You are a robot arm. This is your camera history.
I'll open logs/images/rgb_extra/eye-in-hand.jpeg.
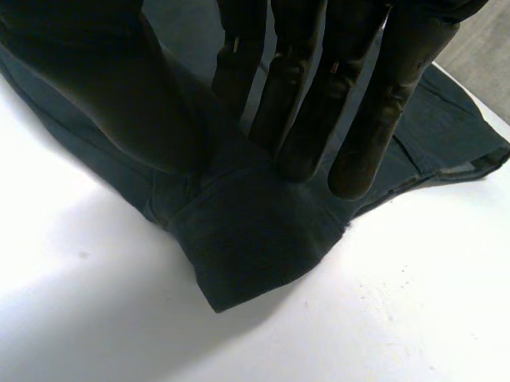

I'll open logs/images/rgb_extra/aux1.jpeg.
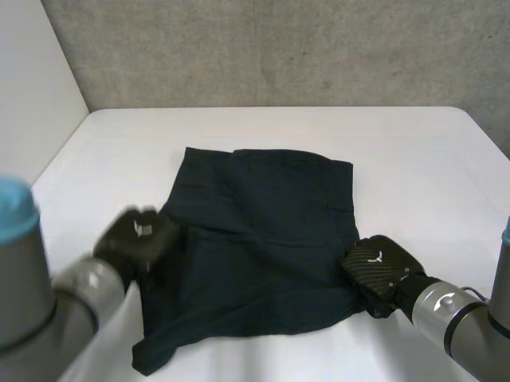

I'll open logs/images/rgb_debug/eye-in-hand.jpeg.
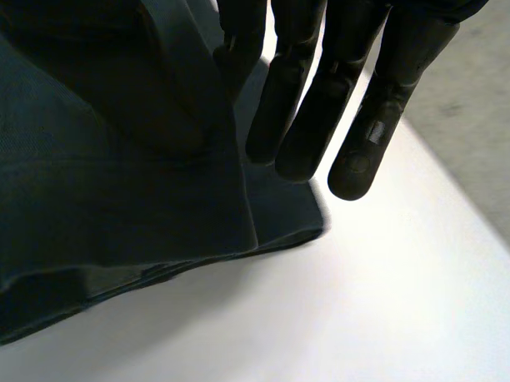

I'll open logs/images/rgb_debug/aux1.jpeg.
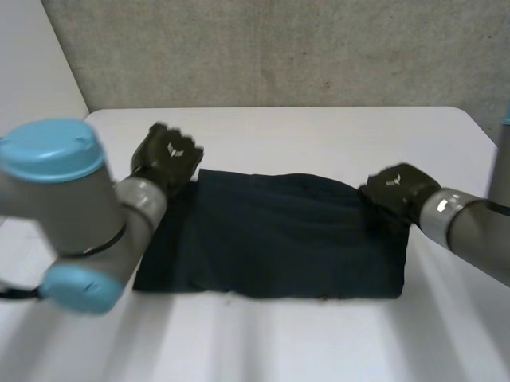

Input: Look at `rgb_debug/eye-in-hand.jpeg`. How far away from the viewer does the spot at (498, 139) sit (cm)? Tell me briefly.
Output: I'd estimate 54.8 cm.
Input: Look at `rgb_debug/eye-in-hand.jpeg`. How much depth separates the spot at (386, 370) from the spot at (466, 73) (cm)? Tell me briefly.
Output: 28.7 cm farther.
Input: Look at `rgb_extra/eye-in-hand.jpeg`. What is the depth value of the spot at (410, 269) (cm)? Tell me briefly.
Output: I'd estimate 20.3 cm.
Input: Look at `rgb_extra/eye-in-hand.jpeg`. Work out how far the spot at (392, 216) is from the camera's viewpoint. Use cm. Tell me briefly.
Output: Looks like 23.1 cm.
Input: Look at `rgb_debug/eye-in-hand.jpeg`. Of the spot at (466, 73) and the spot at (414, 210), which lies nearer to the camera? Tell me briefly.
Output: The spot at (414, 210) is closest.
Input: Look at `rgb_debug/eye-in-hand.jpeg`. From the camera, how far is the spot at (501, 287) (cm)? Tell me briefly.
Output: Around 47.5 cm.
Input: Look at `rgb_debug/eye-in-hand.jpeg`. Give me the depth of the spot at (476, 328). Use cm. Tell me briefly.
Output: The spot at (476, 328) sits about 37.8 cm away.
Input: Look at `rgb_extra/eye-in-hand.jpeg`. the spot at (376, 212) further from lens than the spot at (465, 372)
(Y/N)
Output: Y
